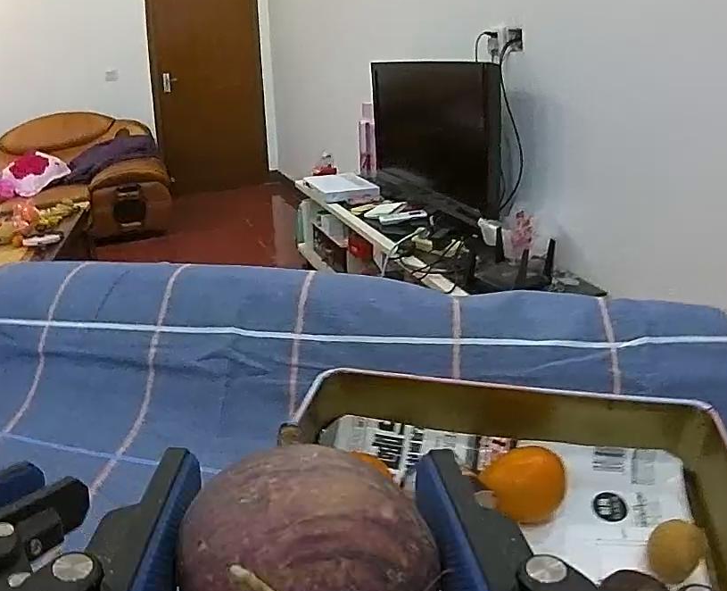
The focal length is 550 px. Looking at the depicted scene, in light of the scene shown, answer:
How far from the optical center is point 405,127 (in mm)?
1844

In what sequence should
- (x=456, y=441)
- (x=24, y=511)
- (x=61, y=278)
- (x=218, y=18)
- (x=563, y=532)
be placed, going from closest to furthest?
1. (x=24, y=511)
2. (x=563, y=532)
3. (x=456, y=441)
4. (x=61, y=278)
5. (x=218, y=18)

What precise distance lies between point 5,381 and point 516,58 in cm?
155.2

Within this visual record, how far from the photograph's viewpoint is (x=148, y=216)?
3093mm

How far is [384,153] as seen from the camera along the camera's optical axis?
6.745 feet

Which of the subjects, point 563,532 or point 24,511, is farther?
point 563,532

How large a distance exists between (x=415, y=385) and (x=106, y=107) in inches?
165.19

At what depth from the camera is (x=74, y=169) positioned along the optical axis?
9.963ft

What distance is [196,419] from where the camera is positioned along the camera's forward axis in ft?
0.957

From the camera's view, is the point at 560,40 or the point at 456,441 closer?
the point at 456,441

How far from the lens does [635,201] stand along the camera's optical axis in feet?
3.870

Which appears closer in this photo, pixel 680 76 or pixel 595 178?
pixel 680 76

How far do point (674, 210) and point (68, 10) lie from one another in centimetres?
410.8

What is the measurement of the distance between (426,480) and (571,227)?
1.429 metres

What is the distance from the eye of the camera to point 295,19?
10.864 ft

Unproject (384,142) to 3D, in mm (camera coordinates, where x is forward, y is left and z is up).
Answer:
(2019, -84, 576)

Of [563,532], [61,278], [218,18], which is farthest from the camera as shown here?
[218,18]

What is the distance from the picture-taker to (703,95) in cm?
93.1

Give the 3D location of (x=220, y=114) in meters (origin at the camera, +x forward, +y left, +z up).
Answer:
(4.072, 1.099, 1.440)

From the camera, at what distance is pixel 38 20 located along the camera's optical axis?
10.497 ft

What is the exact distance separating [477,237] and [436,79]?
0.522 meters

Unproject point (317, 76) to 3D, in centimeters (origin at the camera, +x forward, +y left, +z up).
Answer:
(311.7, 25.5, 132.1)

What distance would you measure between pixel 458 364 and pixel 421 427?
3.9 centimetres
